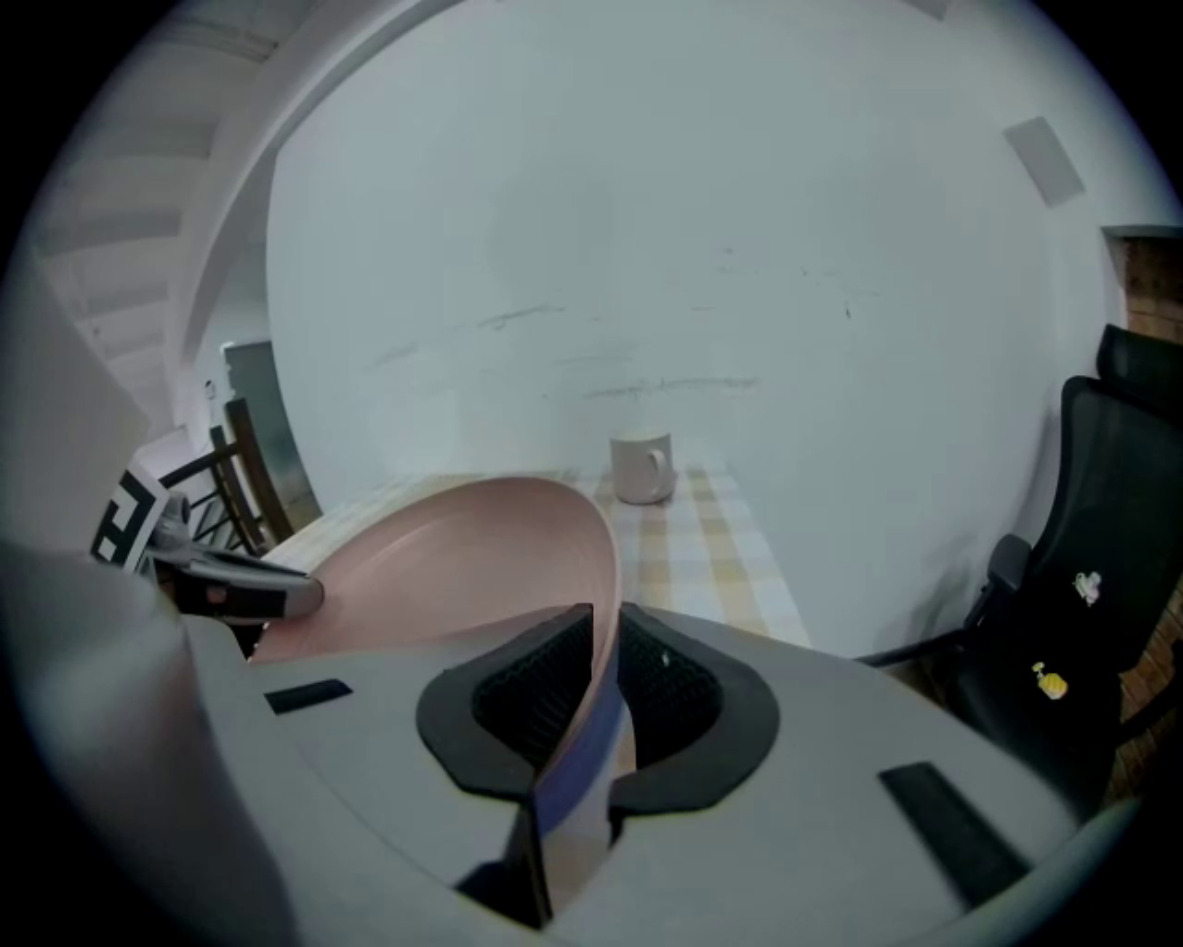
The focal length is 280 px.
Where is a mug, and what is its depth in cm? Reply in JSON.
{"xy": [642, 461], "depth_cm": 34.3}
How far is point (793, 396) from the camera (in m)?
0.393
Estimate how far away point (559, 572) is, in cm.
16.7
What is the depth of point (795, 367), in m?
0.376
